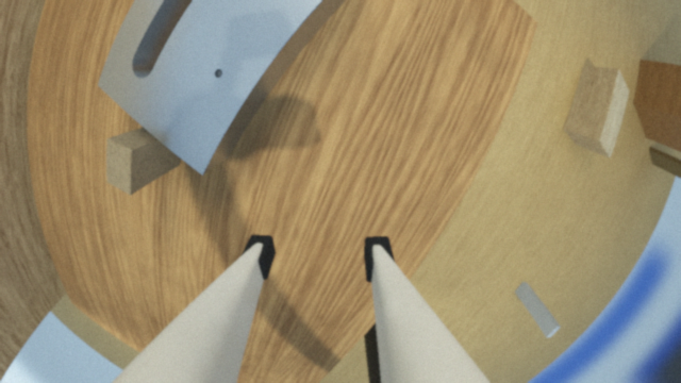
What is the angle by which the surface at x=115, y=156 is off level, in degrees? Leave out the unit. 0
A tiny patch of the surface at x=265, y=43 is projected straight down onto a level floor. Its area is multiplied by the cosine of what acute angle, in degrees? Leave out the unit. 0
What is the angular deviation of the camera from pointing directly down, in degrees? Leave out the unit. 23
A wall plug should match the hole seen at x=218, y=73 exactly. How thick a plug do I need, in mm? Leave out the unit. 6
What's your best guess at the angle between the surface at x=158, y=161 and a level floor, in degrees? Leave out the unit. 90
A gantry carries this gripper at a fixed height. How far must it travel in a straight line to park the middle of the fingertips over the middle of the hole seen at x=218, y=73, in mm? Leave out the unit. 108
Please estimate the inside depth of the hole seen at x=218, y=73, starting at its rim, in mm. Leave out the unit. 5
